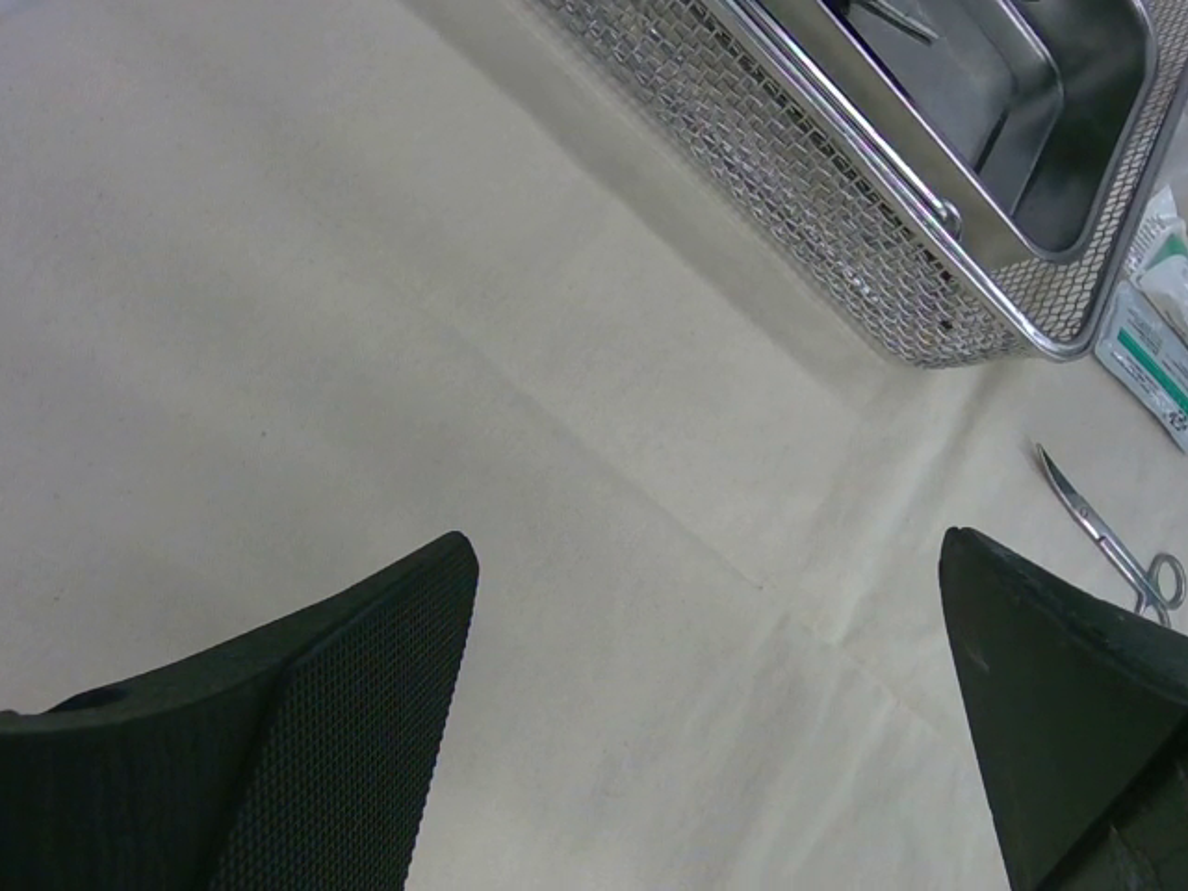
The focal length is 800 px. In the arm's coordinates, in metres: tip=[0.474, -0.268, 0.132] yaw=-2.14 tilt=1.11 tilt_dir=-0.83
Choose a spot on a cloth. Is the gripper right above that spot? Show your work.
Cloth: pixel (348, 307)
Going straight down, the gripper lands at: (543, 564)
Gap right in the image ~ -0.060 m
Gap up in the image ~ 0.070 m
Image right, in the arm's axes = (cos(yaw), sin(yaw)) = (cos(-2.14), sin(-2.14)) = (-0.539, -0.842)
Image up, in the arm's axes = (-sin(yaw), cos(yaw)) = (0.842, -0.539)
Move = gap right * image right + gap up * image up = -0.060 * (-0.539, -0.842) + 0.070 * (0.842, -0.539) = (0.091, 0.013) m
Goal = tip + move = (0.474, -0.268) + (0.091, 0.013) = (0.565, -0.255) m
Distance to move = sqrt(0.091**2 + 0.013**2) = 0.092 m
Lined up (within 0.02 m)? 0.092 >= 0.02, so no
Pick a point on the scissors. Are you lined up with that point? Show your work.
Scissors: pixel (1144, 576)
Going straight down, the gripper lands at: (543, 564)
Gap right in the image ~ 0.306 m
Gap up in the image ~ -0.001 m
Image right, in the arm's axes = (cos(yaw), sin(yaw)) = (cos(-2.14), sin(-2.14)) = (-0.539, -0.842)
Image up, in the arm's axes = (-sin(yaw), cos(yaw)) = (0.842, -0.539)
Move = gap right * image right + gap up * image up = 0.306 * (-0.539, -0.842) + (-0.001) * (0.842, -0.539) = (-0.166, -0.257) m
Goal = tip + move = (0.474, -0.268) + (-0.166, -0.257) = (0.308, -0.525) m
Distance to move = sqrt((-0.166)**2 + (-0.257)**2) = 0.306 m
Lined up (within 0.02 m)? 0.306 >= 0.02, so no
